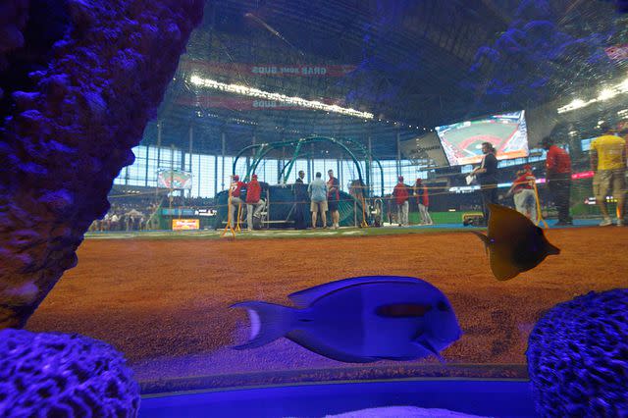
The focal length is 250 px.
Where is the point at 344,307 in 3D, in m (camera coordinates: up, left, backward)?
(-0.16, -0.05, -0.42)

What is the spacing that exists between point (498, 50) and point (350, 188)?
2.28 feet

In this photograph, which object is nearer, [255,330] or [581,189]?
[255,330]

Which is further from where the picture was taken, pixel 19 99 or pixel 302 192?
pixel 302 192

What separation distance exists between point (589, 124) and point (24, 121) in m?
1.44

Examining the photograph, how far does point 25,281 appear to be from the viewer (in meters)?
0.37

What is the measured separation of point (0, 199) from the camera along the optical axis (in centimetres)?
31

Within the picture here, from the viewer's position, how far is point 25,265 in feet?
1.19

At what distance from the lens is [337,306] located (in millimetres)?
416

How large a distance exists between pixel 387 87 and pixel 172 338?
3.67ft

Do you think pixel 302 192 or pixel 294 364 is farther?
pixel 302 192

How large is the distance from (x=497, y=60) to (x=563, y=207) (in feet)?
1.77

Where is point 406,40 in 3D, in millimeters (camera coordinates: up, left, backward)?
(592, -326, -882)

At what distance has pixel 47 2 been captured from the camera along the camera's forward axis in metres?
0.34

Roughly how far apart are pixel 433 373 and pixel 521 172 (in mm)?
763

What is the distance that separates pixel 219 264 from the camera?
87cm

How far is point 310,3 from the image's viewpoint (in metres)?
0.76

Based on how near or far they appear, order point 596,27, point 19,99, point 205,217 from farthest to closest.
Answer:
point 205,217
point 596,27
point 19,99

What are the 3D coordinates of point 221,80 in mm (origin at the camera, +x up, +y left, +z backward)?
(533, 386, -1044)

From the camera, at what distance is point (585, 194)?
2.89 ft

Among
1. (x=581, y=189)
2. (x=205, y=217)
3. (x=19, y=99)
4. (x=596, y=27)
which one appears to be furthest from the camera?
(x=205, y=217)

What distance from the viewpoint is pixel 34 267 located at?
14.9 inches

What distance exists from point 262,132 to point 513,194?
1016 mm
